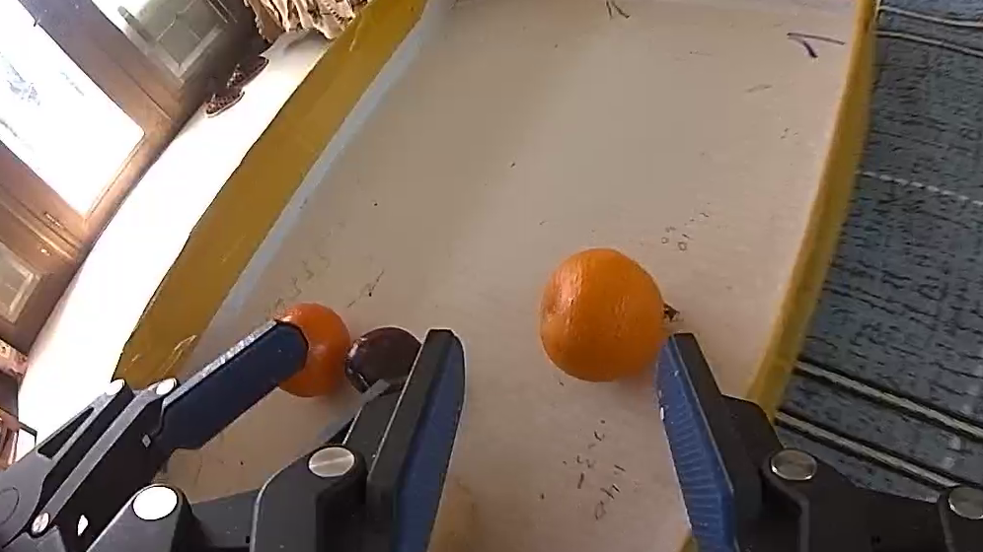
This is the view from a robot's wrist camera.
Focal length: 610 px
If the robot picked up the tray at [650, 87] and carried it over to the orange at [601, 313], would it move up or down in the image?
A: down
B: up
=> A
In this wrist-camera image, is the orange at [601, 313] farther from the camera than the tray at [650, 87] or closer to it?
A: farther
B: closer
=> B
Must the tray at [650, 87] go left or right to be in the horizontal centre of the picture?
A: right
B: left
=> B
Is the orange at [601, 313] under 2 inches across?
A: Yes
B: No
=> A
